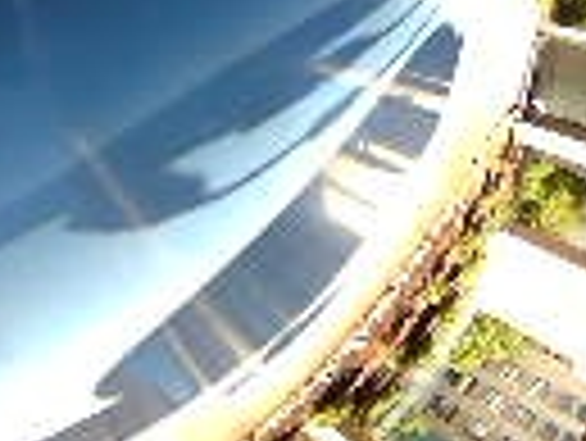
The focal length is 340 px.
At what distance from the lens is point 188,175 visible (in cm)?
15.3

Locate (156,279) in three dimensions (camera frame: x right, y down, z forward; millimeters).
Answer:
(-67, 33, 176)

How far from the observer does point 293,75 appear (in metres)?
0.175

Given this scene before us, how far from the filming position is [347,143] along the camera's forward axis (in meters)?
0.260

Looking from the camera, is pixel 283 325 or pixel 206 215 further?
pixel 283 325

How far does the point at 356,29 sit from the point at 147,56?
0.150 metres

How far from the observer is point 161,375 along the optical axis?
0.241 metres

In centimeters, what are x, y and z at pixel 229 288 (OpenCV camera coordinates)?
(-4.0, 4.5, 23.6)

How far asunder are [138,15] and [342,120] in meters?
0.168

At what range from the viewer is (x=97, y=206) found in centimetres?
12.5

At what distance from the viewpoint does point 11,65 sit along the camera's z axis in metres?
0.071

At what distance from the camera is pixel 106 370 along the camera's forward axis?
0.192m

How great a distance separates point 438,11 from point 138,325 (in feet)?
1.219

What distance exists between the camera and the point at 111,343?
0.179m

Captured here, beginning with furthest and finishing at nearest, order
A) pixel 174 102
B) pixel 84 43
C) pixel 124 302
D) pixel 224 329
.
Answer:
pixel 224 329 → pixel 124 302 → pixel 174 102 → pixel 84 43

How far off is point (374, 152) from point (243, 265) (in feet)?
0.503

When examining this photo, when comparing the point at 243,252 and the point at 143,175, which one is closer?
the point at 143,175

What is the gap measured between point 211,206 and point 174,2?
10.4cm

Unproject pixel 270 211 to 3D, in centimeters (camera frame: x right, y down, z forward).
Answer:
(-1.4, -0.5, 22.1)

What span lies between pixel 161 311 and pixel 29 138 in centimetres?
13.1

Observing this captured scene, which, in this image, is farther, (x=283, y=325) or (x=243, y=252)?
(x=283, y=325)

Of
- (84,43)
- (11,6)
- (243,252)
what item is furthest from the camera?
(243,252)

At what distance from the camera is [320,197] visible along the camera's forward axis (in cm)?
26.5
